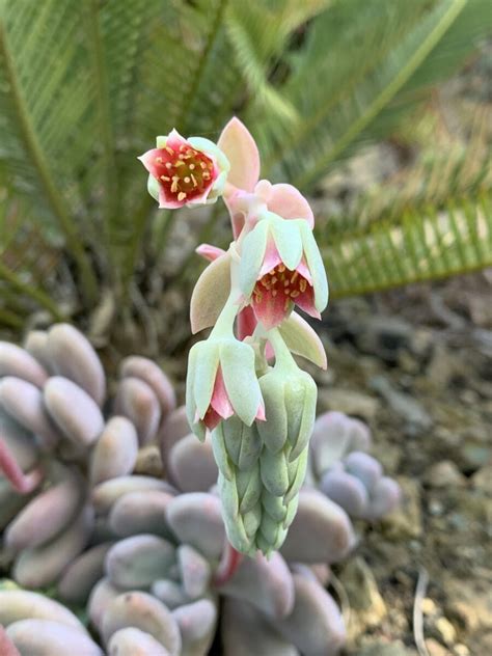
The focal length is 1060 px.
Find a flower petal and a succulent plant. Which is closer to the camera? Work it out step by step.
Flower petal: at (316, 268), depth: about 16.7 cm
Succulent plant: at (350, 467), depth: about 26.9 cm
Compare the depths: 16.7 < 26.9
Closer: flower petal
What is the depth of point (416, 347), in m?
0.401
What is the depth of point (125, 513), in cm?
23.7
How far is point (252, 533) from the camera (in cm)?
18.4
